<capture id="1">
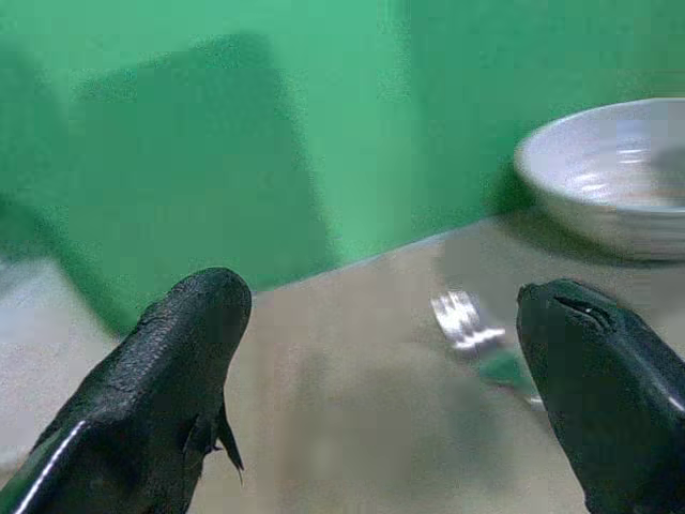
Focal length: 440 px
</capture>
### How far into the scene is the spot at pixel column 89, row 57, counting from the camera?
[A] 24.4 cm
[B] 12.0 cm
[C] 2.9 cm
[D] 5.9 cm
[A] 24.4 cm

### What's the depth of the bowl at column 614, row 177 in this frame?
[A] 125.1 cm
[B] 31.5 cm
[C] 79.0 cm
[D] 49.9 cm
[B] 31.5 cm

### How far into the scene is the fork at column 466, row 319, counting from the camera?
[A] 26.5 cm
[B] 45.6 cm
[A] 26.5 cm

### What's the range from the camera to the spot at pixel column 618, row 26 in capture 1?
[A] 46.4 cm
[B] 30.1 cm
[B] 30.1 cm

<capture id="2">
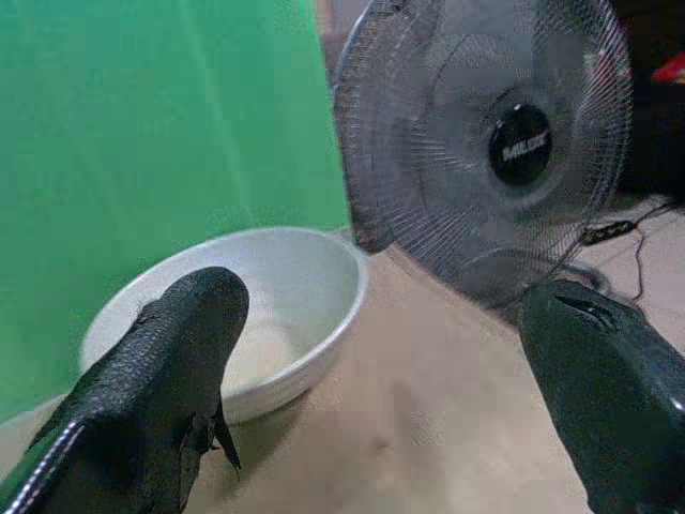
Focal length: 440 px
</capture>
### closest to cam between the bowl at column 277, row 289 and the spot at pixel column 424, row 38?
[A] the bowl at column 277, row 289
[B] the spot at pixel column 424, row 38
[A] the bowl at column 277, row 289

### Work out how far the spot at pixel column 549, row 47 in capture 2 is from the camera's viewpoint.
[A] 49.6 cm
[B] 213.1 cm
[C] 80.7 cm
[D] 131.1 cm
[A] 49.6 cm

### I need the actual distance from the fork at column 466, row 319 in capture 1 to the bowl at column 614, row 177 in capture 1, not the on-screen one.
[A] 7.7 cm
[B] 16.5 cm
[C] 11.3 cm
[B] 16.5 cm

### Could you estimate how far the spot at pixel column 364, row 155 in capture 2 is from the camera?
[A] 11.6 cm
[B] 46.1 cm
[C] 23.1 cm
[B] 46.1 cm

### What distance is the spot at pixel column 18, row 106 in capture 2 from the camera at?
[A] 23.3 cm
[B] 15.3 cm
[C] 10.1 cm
[A] 23.3 cm

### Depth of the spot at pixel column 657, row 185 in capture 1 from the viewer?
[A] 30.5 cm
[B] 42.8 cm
[A] 30.5 cm

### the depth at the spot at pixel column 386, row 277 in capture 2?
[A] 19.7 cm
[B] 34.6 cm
[B] 34.6 cm

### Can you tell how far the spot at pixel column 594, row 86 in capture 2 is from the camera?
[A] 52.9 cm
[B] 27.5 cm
[A] 52.9 cm

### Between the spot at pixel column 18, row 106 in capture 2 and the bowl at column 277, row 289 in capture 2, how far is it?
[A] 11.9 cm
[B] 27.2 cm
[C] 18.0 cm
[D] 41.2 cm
[C] 18.0 cm

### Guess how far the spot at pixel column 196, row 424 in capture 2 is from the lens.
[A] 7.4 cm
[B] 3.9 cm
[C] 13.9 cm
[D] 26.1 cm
[A] 7.4 cm

